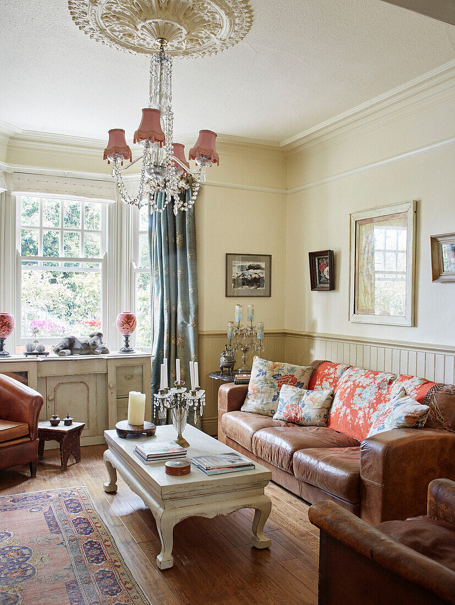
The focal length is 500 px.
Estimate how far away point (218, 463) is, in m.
2.760
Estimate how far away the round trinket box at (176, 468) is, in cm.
263.7
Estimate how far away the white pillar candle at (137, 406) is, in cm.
334.4
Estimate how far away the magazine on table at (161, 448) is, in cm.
294.9
